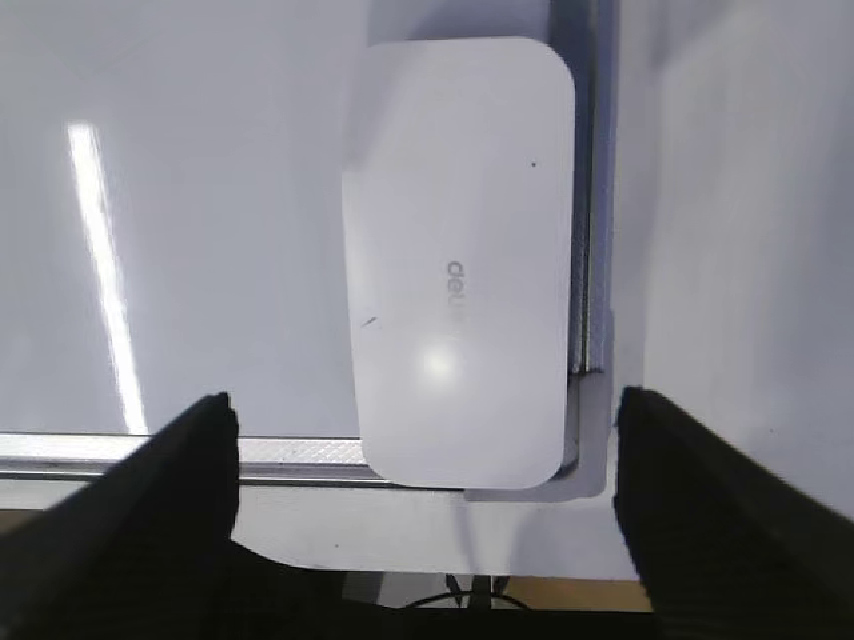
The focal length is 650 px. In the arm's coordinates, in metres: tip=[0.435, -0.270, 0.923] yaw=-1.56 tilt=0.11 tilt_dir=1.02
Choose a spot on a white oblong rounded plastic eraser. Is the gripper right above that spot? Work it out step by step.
White oblong rounded plastic eraser: pixel (461, 260)
Where the gripper would land: (441, 302)
Offset right in the picture ≈ 0.005 m
Offset up in the picture ≈ 0.012 m
Picture right, in the arm's axes = (cos(yaw), sin(yaw)) = (cos(-1.56), sin(-1.56)) = (0.011, -1.000)
Picture up, in the arm's axes = (-sin(yaw), cos(yaw)) = (1.000, 0.011)
Move = offset right × picture right + offset up × picture up = 0.005 × (0.011, -1.000) + 0.012 × (1.000, 0.011) = (0.012, -0.005) m
New position = tip + move = (0.435, -0.270) + (0.012, -0.005) = (0.447, -0.275) m
Distance to move = √(0.012² + (-0.005)²) = 0.013 m
Lined up (within 0.02 m)? 0.013 < 0.02, so yes
